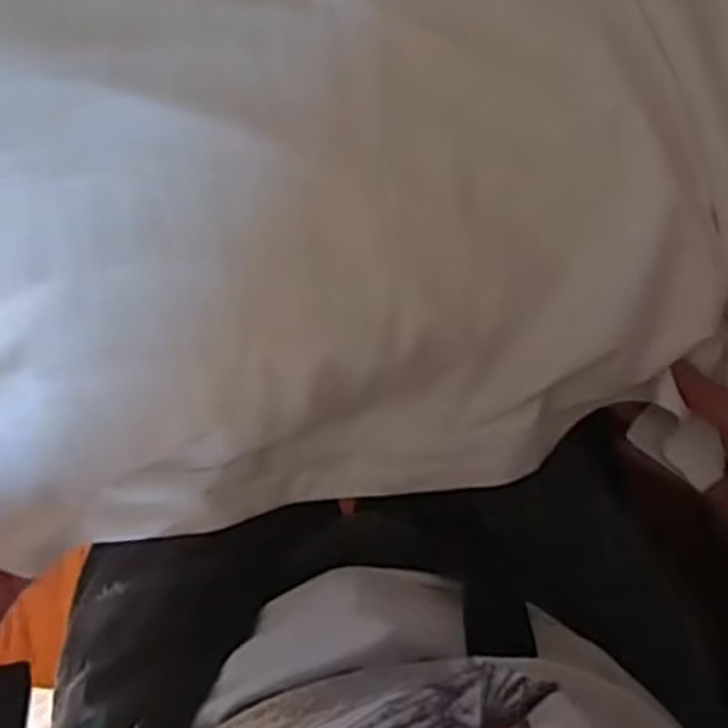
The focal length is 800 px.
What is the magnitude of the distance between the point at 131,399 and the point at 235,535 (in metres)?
0.11

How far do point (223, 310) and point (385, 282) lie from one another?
0.09 metres

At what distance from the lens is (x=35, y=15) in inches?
19.93

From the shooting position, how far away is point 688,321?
18.87 inches

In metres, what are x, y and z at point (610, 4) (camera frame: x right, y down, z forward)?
(0.158, -0.231, 0.478)

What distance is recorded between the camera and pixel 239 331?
45.6cm

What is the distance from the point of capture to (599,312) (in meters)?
0.47

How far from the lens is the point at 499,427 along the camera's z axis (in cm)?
49.1

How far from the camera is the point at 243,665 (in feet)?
1.35

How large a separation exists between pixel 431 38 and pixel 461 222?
0.12m

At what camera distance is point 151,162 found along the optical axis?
46.5cm

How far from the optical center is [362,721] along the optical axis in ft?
1.04

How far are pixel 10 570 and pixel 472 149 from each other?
1.251 feet

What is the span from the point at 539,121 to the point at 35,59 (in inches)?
12.87

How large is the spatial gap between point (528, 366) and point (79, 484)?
28.1 centimetres

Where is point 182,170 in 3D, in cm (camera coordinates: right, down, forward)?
(-10.8, -11.8, 46.0)

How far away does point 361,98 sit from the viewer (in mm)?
465

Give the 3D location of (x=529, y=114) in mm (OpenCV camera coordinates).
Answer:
(99, -152, 460)
